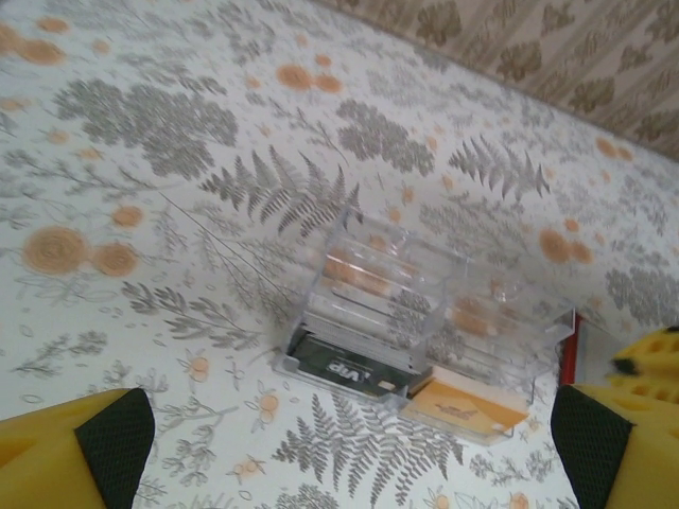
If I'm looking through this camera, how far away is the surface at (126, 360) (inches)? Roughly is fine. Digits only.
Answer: 11
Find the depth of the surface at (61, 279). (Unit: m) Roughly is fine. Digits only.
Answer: 0.30
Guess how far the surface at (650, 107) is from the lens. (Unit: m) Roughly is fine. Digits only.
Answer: 0.67
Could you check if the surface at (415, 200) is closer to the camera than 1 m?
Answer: Yes.
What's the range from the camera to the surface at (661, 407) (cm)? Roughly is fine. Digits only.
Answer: 8
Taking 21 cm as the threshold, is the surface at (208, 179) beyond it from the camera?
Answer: Yes.
